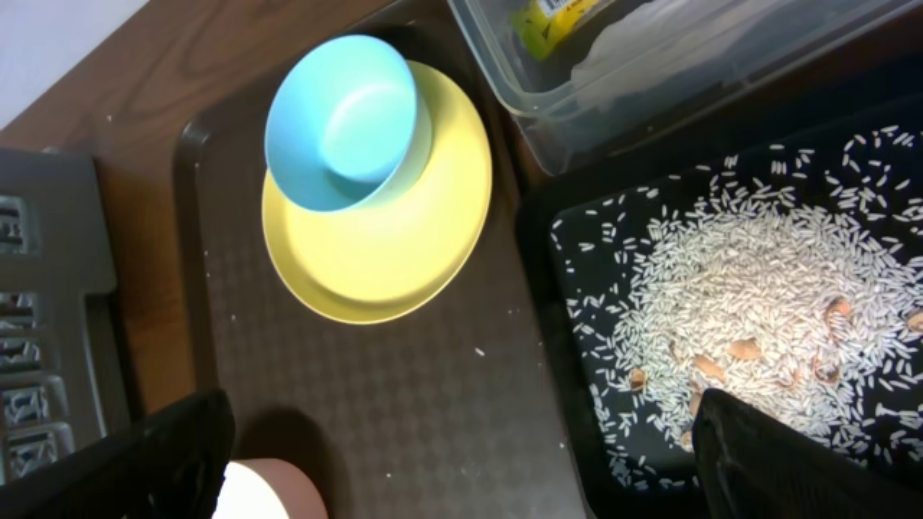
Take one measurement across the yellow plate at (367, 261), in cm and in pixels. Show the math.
Actual size ≈ 18.1 cm
Opposite edges: (285, 284), (483, 131)
Apparent size = sqrt((483 - 285)^2 + (284 - 131)^2) = 250 px
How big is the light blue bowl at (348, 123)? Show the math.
Actual size ≈ 11.2 cm
Opposite edges: (348, 36), (348, 208)
Apparent size = 208 - 36 = 172 px
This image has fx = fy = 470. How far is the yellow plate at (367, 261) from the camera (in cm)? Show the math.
Distance from the camera = focal length * actual size / apparent size = 470 * 18.1 / 250 = 34.0 cm
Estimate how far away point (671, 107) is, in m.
0.262
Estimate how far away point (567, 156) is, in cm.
28.4
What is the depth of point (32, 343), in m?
0.372
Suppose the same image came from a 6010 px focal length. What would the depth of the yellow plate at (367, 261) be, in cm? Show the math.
Distance from the camera = focal length * actual size / apparent size = 6010 * 18.1 / 250 = 435.1 cm
